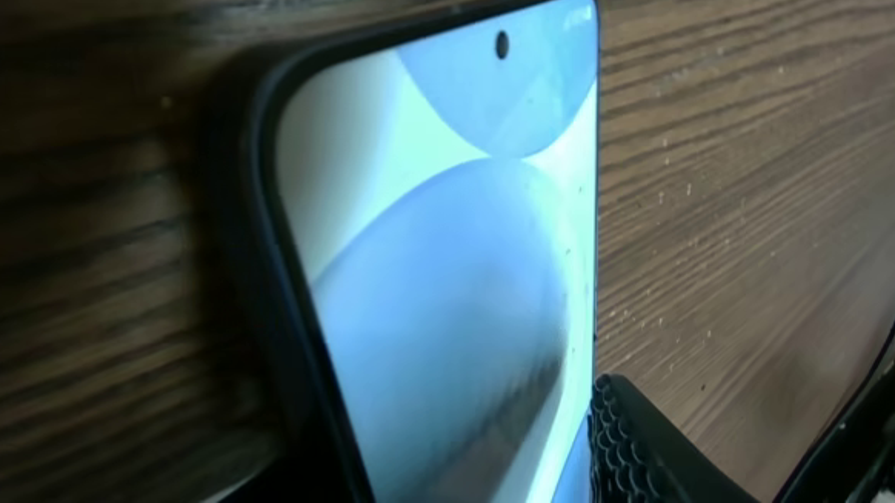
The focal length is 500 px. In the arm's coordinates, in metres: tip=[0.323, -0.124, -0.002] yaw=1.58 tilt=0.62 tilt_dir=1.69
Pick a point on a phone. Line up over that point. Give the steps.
Phone: pixel (402, 133)
Where the gripper would land: (471, 403)
Offset right in the picture ≈ -0.013 m
Offset up in the picture ≈ 0.053 m
Picture right, in the arm's axes = (cos(yaw), sin(yaw)) = (cos(1.58), sin(1.58)) = (-0.009, 1.000)
Picture up, in the arm's axes = (-sin(yaw), cos(yaw)) = (-1.000, -0.009)
Move = offset right · picture right + offset up · picture up = -0.013 · (-0.009, 1.000) + 0.053 · (-1.000, -0.009) = (-0.053, -0.013) m
New position = tip + move = (0.323, -0.124) + (-0.053, -0.013) = (0.270, -0.137) m
Length of the move = √((-0.053)² + (-0.013)²) = 0.055 m
Lined up before moving (within 0.02 m)? 0.055 ≥ 0.02, so no
